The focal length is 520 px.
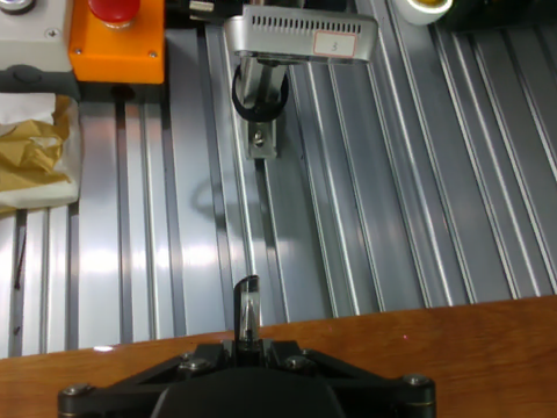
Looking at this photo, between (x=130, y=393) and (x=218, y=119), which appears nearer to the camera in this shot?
(x=130, y=393)

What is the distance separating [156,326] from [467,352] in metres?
0.24

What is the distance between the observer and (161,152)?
0.45m

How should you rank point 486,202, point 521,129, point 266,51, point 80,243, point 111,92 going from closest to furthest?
point 266,51 < point 80,243 < point 111,92 < point 486,202 < point 521,129

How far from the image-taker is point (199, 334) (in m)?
0.40

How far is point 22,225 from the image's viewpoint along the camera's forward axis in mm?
415

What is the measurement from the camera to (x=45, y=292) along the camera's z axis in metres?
0.40

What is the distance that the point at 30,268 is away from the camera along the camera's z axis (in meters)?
0.40

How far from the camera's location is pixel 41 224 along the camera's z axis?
0.41 metres

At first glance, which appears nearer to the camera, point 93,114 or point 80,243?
point 80,243

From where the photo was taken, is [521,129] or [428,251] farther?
[521,129]

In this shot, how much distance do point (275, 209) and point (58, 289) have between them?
0.18m

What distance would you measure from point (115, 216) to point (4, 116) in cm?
11.1

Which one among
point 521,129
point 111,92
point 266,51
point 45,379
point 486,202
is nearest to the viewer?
point 266,51

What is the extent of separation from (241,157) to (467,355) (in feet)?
0.81

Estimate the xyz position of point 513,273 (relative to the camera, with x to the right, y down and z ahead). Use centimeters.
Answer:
(20.0, 5.5, 45.8)

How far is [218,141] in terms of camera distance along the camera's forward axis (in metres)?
0.47

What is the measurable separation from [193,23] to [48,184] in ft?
0.71

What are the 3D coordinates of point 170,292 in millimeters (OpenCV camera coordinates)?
(-86, 65, 410)

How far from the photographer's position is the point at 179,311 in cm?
40.5

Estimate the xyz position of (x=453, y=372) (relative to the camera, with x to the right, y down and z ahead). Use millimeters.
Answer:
(135, 126, 414)

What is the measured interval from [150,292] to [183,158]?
4.74 inches

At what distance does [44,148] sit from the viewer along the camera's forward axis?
15.50 inches
